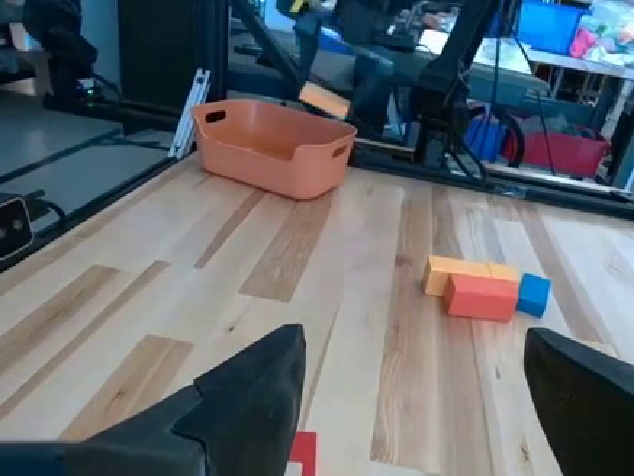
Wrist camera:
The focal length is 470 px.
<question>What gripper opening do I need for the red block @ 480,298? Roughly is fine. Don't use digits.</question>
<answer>four centimetres</answer>
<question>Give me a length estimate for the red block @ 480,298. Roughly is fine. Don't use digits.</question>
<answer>seven centimetres</answer>
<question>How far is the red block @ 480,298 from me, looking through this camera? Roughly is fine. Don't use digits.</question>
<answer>forty-three centimetres</answer>
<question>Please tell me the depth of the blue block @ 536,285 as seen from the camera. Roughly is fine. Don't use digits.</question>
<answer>forty-eight centimetres</answer>
